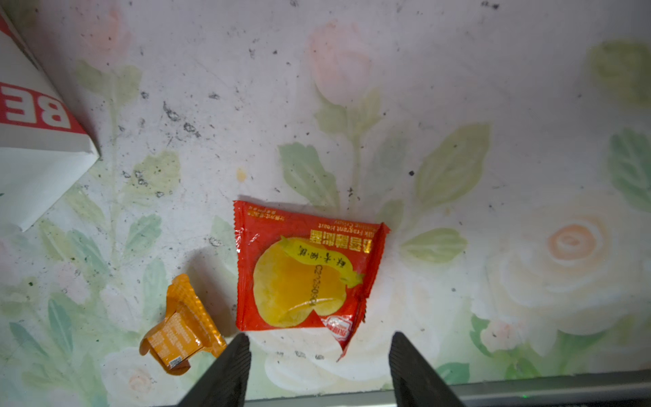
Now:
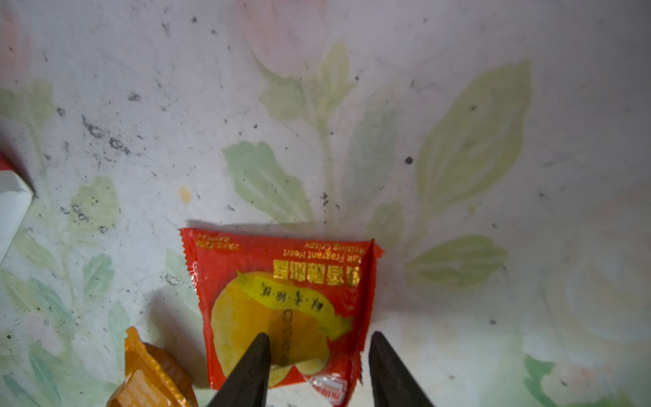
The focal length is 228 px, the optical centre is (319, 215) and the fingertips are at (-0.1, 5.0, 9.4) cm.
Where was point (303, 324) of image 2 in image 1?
[329, 275]
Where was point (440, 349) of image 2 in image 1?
[417, 308]
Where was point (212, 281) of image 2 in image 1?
[257, 242]
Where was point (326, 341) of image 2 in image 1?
[345, 288]
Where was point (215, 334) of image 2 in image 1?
[256, 282]
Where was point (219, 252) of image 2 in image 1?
[266, 221]
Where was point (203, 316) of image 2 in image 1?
[242, 271]
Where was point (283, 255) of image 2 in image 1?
[318, 227]
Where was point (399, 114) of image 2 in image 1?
[409, 142]
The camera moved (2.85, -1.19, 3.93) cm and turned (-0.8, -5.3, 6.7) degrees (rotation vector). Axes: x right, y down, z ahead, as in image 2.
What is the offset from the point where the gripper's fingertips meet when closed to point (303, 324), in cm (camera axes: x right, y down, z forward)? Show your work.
In image 1: (329, 275)
Lens distortion: small
Corrected for the turn = (329, 275) rotated by (0.8, 5.3, -6.7) degrees = (357, 269)
Parallax in y = 269 - 324 = -55 px
Pixels from centre = 269 - 215 = 54 px
Depth = (focal length * move down - pixels from centre * move ahead) / parallax = (228 * (-1.19) - 54 * 3.93) / (-55) = (-271.32 - 212.22) / (-55) = -483.54 / (-55) = 8.8 cm
Right of the camera ≈ -0.6 cm
Down from the camera ≈ 3.9 cm
Offset = (right, down, depth) - fingertips = (-0.6, 3.9, 8.8) - (-0.1, 5.0, 9.4) = (-0.5, -1.1, -0.6) cm
If I closed now, would that point be between the fingertips? maybe
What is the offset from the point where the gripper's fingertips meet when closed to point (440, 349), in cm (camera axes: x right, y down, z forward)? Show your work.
In image 1: (417, 308)
Lens distortion: small
Corrected for the turn = (417, 308) rotated by (0.8, 5.3, -6.7) degrees = (453, 295)
Parallax in y = 295 - 349 = -54 px
Pixels from centre = 295 - 215 = 80 px
Depth = (focal length * move down - pixels from centre * move ahead) / parallax = (228 * (-1.19) - 80 * 3.93) / (-54) = (-271.32 - 314.4) / (-54) = -585.72 / (-54) = 10.8 cm
Right of the camera ≈ 5.8 cm
Down from the camera ≈ 5.9 cm
Offset = (right, down, depth) - fingertips = (5.8, 5.9, 10.8) - (-0.1, 5.0, 9.4) = (5.9, 0.9, 1.4) cm
If I closed now, would that point be between the fingertips? no
